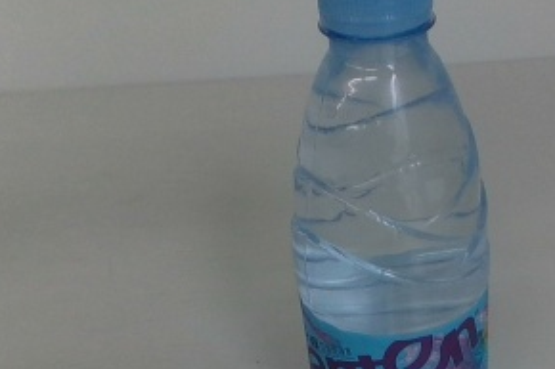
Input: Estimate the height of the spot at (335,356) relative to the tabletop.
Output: Its height is 5 centimetres.
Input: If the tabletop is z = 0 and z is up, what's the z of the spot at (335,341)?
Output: Its height is 6 centimetres.
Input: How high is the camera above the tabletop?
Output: The camera is at 24 centimetres.
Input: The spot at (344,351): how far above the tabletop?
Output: It's 6 centimetres up.
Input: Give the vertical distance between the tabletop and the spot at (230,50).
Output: Its height is 2 centimetres.
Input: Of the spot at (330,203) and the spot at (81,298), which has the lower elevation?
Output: It's the spot at (81,298).
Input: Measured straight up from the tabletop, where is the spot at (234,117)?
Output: It's 0 centimetres up.
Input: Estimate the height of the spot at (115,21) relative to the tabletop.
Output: It's 5 centimetres up.
